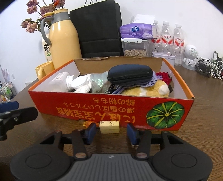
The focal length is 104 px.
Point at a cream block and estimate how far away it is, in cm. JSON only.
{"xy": [109, 127], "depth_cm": 15.7}
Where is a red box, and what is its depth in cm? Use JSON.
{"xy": [97, 107], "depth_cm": 15.8}
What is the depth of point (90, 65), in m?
0.363
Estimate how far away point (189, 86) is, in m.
0.273
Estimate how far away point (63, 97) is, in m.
0.162
